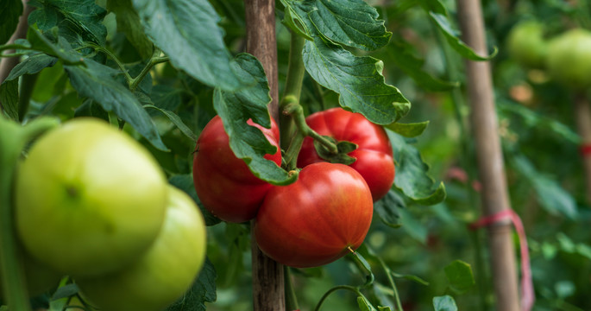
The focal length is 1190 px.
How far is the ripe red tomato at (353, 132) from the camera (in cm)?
84.5
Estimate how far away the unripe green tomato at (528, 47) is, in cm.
182.4
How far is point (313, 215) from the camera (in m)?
0.768
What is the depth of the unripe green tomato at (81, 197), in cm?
62.7
